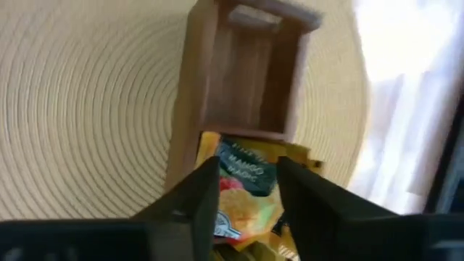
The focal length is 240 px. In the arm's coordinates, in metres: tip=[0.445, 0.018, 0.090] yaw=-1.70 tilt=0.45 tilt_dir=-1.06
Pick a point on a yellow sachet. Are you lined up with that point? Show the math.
Yellow sachet: pixel (239, 190)
Spot straight below the gripper: (223, 153)
Error right in the image: about 0.008 m
Error up in the image: about -0.022 m
Image right, in the arm's axes = (cos(yaw), sin(yaw)) = (cos(-1.70), sin(-1.70)) = (-0.129, -0.992)
Image up, in the arm's axes = (-sin(yaw), cos(yaw)) = (0.992, -0.129)
Move = error right * image right + error up * image up = 0.008 * (-0.129, -0.992) + (-0.022) * (0.992, -0.129) = (-0.023, -0.005) m
New position = tip + move = (0.445, 0.018) + (-0.023, -0.005) = (0.422, 0.013) m
Distance to move = sqrt((-0.023)^2 + (-0.005)^2) = 0.024 m
Lined up (within 0.02 m)? 0.024 >= 0.02, so no
